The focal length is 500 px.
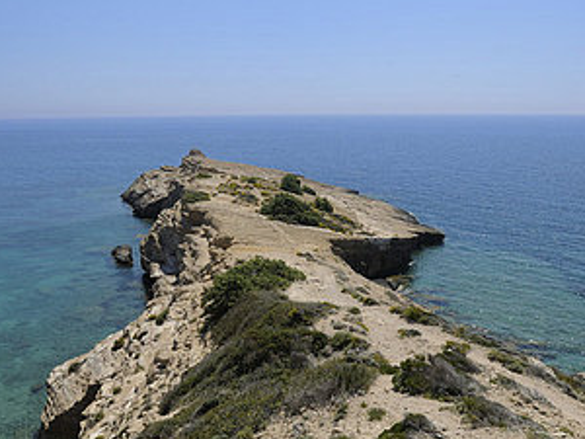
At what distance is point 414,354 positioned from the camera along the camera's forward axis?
22865 millimetres

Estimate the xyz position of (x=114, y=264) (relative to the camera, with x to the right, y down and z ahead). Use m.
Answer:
(-21.47, 5.44, 59.36)

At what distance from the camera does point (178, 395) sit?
74.2 ft

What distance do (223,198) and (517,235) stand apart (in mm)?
40599

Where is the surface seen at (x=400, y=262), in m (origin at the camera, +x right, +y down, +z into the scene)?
(12.38, 5.02, 58.12)

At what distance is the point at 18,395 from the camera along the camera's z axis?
3276 cm

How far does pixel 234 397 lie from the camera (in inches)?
786

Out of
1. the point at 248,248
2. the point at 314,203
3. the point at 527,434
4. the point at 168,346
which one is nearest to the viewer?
the point at 527,434

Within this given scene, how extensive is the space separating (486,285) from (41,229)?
63.8 metres

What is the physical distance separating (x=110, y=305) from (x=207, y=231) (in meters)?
11.5

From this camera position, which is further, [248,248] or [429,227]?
[429,227]

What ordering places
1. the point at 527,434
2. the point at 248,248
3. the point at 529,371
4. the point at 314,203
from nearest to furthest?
the point at 527,434 → the point at 529,371 → the point at 248,248 → the point at 314,203

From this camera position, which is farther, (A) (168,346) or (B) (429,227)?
(B) (429,227)

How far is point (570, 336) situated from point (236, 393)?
101 feet

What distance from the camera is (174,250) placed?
5050 cm

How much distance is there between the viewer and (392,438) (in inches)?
585

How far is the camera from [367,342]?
23.2 m

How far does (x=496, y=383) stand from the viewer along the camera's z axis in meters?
20.7

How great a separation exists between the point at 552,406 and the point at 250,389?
11.7 metres

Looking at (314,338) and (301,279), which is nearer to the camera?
(314,338)

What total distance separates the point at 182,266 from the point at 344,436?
31029mm

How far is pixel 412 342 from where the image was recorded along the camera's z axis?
24.8 m

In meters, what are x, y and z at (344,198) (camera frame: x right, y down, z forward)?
(7.96, -3.28, 78.69)
